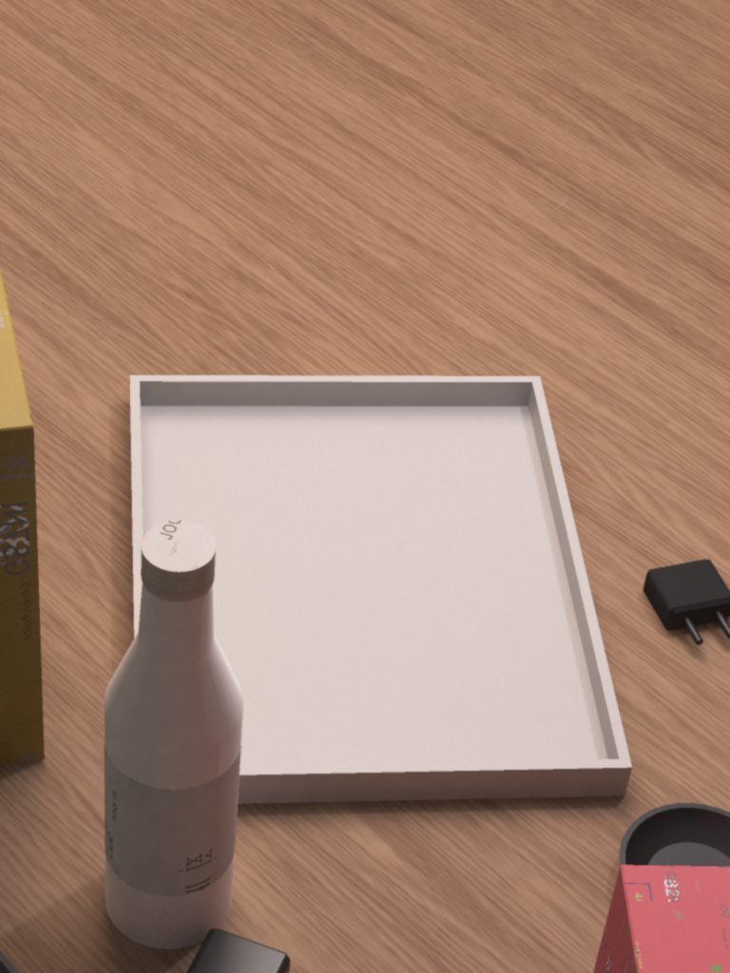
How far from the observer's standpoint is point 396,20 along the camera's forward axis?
1645mm

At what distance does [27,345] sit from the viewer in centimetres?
132.2

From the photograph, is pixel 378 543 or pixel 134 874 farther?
pixel 378 543

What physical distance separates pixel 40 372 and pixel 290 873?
0.399m

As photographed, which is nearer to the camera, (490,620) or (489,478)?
(490,620)

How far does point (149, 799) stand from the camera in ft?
3.058

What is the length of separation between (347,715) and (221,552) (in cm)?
13.5

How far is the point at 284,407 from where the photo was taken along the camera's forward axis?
1.293m

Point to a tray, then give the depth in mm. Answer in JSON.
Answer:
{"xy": [387, 582], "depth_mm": 1189}

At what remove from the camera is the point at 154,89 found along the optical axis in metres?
1.546

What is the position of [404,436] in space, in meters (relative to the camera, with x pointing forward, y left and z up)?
(1.282, -0.023, 0.030)

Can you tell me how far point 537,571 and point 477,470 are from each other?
8.7 cm

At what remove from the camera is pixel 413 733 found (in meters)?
1.109

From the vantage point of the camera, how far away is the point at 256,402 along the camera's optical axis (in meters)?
1.290

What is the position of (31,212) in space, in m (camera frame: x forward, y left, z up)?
(1.425, 0.219, 0.181)

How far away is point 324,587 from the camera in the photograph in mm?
1183

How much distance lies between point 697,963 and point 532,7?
104.9 cm

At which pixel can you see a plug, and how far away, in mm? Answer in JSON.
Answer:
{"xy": [688, 597], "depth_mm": 1177}
